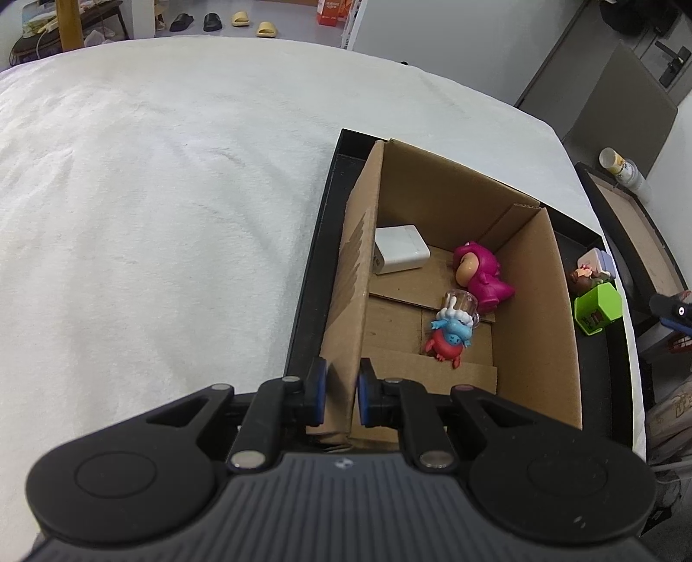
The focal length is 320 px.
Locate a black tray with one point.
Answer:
[312,277]

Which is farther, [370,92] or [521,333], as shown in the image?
[370,92]

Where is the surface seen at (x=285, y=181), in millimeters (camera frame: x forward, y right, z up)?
(303, -55, 106)

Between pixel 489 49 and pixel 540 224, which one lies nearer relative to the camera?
pixel 540 224

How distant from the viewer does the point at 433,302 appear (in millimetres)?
263

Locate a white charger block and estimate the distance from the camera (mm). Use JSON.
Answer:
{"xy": [400, 254], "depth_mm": 254}

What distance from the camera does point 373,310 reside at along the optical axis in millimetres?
250

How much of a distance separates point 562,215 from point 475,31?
132.7cm

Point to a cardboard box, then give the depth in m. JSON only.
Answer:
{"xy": [536, 303], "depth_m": 0.219}

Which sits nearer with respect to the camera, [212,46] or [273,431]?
[273,431]

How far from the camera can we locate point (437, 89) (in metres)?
0.487

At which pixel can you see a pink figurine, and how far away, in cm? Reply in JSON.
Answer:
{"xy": [482, 275], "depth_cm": 24.9}

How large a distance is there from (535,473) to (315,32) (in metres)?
2.132

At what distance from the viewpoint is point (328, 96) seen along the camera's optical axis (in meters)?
0.398

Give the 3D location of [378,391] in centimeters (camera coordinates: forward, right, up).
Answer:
(10.4, 1.2, -3.4)

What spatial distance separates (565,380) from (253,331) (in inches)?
8.65

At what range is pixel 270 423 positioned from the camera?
0.073 meters

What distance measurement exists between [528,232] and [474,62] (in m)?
1.504

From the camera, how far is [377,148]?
0.199 meters

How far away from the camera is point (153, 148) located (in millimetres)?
292

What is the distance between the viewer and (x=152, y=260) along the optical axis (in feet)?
0.763
